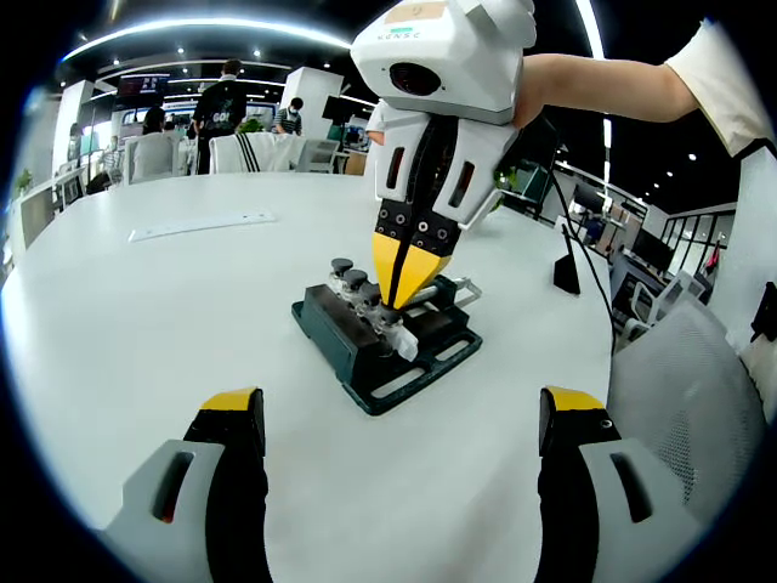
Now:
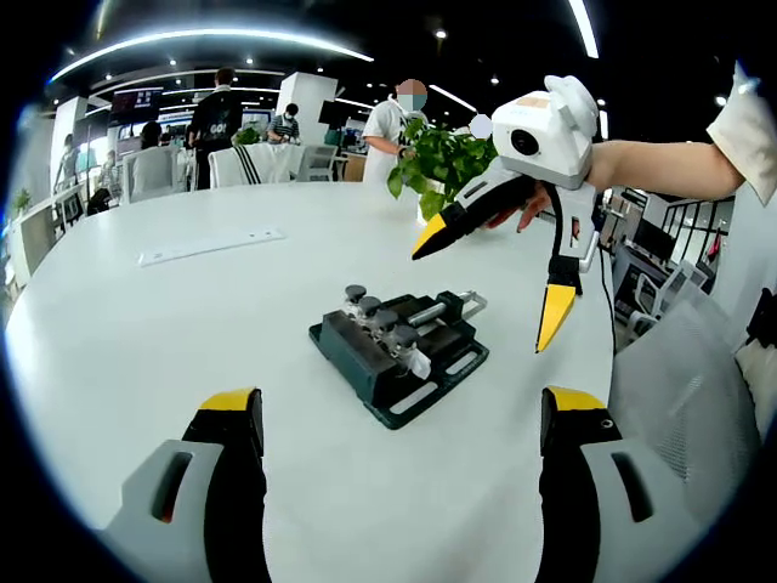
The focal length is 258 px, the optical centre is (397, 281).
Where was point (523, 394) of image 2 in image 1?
[519, 386]
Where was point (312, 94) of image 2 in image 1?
[318, 89]
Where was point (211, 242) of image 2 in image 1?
[204, 221]
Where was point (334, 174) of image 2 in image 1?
[335, 169]
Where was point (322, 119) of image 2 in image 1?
[326, 115]
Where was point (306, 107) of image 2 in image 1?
[311, 102]
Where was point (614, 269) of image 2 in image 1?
[612, 276]
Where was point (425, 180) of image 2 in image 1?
hidden
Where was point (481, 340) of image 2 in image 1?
[474, 329]
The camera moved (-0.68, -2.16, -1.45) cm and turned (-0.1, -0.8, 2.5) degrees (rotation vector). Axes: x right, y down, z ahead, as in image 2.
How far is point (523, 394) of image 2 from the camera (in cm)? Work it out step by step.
Match in image 1: (519, 386)
Lens distortion: too large to triangulate
Depth by eye ≈ 23.3 cm
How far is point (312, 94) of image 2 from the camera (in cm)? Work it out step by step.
Match in image 1: (318, 89)
Lens distortion: too large to triangulate
Depth by eye ≈ 372.8 cm
